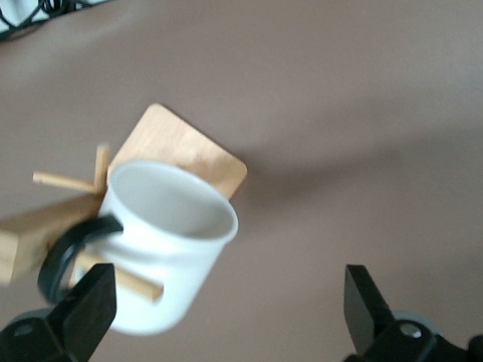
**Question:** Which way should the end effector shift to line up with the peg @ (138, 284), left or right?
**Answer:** left

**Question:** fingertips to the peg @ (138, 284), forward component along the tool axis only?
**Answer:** 0.037 m

